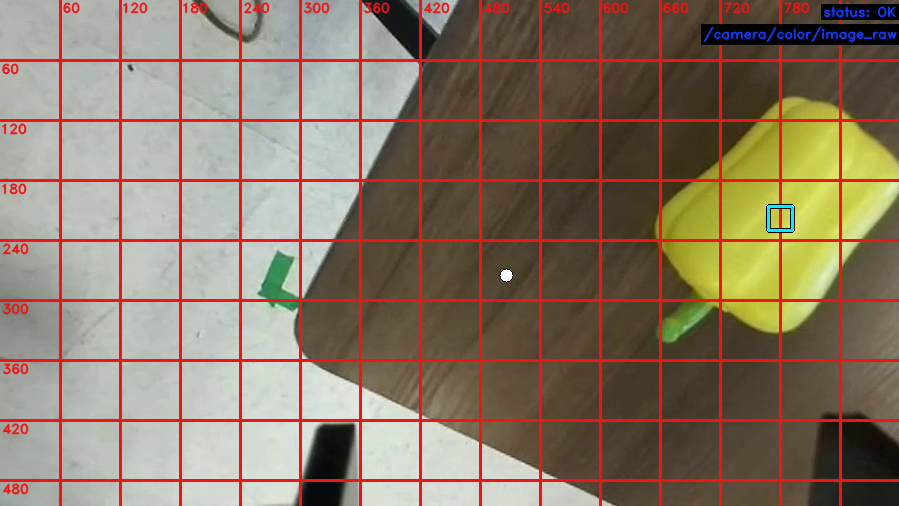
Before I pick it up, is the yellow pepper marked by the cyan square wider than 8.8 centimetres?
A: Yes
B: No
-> B
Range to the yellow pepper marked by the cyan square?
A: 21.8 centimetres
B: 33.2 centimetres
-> A
